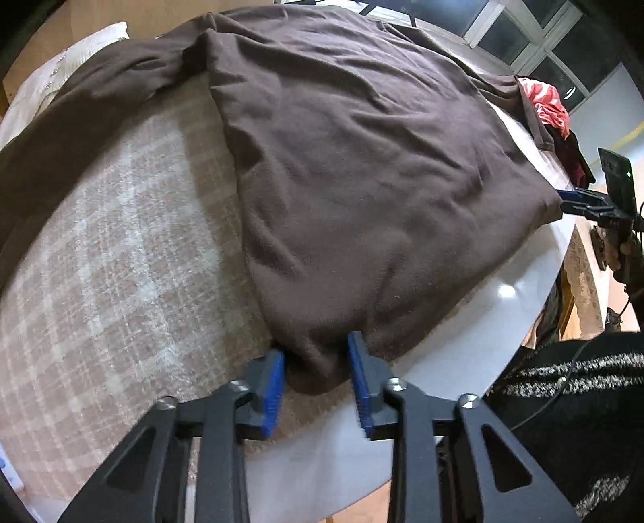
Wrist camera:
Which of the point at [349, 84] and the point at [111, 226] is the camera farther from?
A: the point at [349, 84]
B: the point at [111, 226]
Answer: A
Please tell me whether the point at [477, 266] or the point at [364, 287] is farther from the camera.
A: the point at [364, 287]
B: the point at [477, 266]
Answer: B
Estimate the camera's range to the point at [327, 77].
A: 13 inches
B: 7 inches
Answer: B
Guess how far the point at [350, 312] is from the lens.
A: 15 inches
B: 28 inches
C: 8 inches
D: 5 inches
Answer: D
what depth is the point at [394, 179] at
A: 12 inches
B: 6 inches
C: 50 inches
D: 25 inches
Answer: B
